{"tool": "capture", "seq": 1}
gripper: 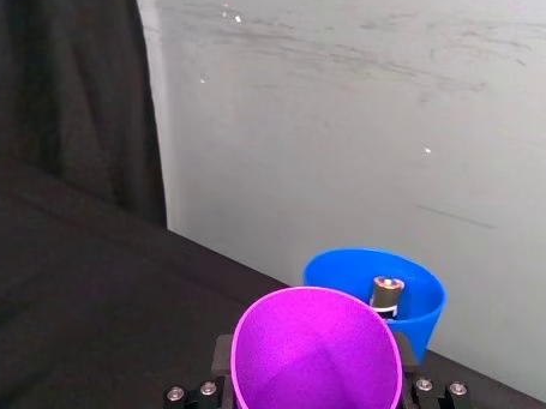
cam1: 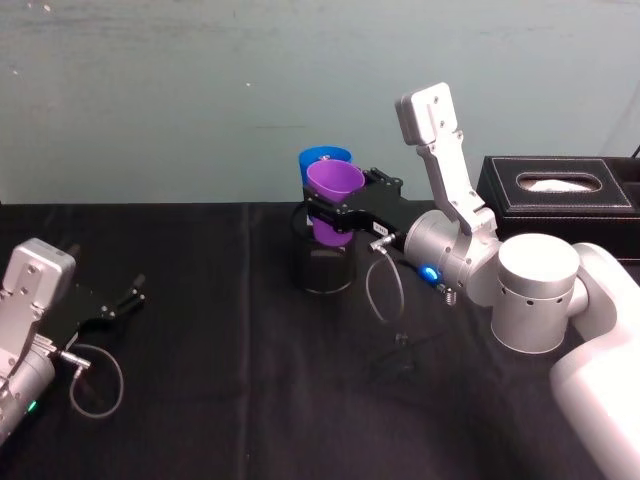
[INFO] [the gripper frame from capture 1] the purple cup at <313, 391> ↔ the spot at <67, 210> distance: 514 millimeters
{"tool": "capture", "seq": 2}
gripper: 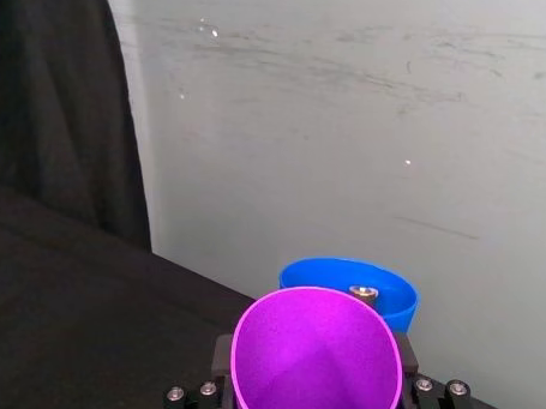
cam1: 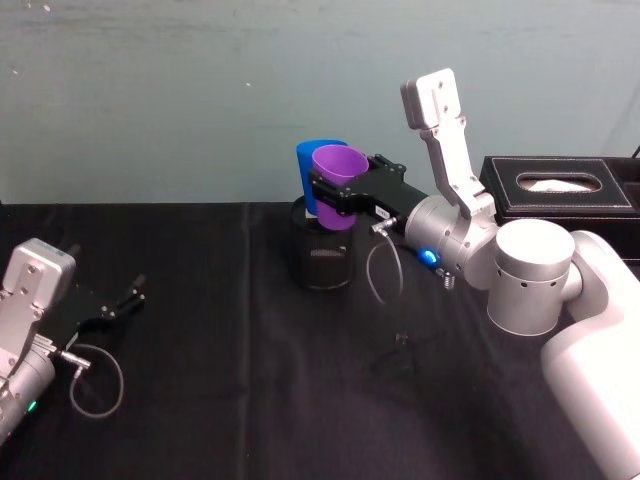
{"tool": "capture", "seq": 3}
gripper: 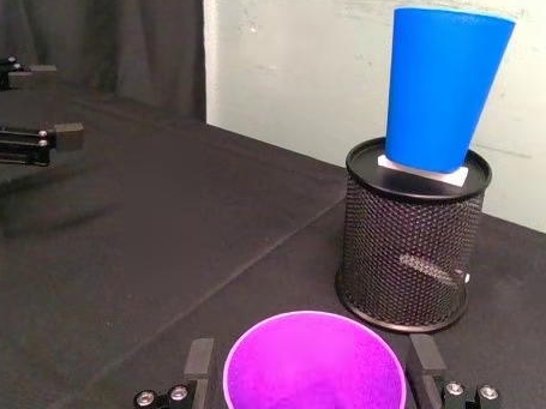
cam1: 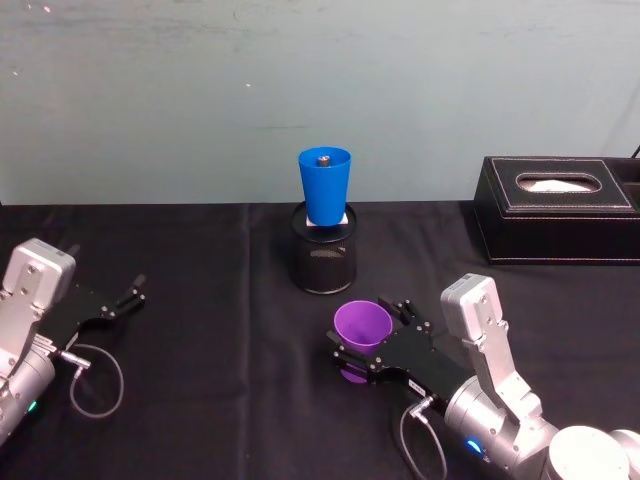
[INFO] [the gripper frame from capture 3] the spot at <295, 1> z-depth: 800 millimeters
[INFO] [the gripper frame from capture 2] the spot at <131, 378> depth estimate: 397 millimeters
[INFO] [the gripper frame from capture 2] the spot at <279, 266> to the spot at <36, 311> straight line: 476 millimeters
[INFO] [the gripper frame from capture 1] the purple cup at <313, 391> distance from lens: 173 millimeters
